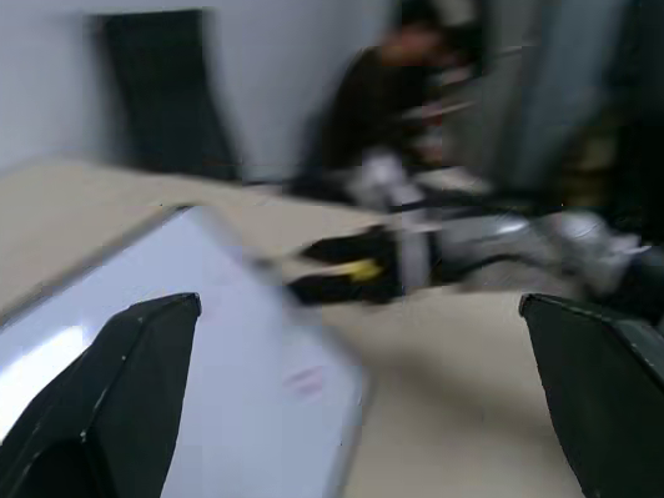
Estimate depth: the spot at (516,266). Report lengths in inches.
Answer: ~13.9 inches.
How far back from the lens is the spot at (608,315)? Report lengths in inches.
Answer: ~3.2 inches.
camera to the spot at (315,471) distance pls
Report lengths in inches.
Answer: ~11.5 inches.
Measured from the camera, is the spot at (594,393) farther than the spot at (351,350)? (yes/no)
Answer: No.
How much distance separates the camera from the spot at (331,441)? Report lengths in inches.
Answer: ~12.5 inches.
The spot at (559,346) is how far from the camera? Report lengths in inches.
Answer: ~3.5 inches.
If you measured straight from the spot at (559,346) to the spot at (516,266) with a ruler, what would you get? Report lengths in inches.
Answer: ~11.0 inches.
How far is the spot at (351,350) located from the spot at (594,393)? Report lengths in inches.
Answer: ~13.7 inches.
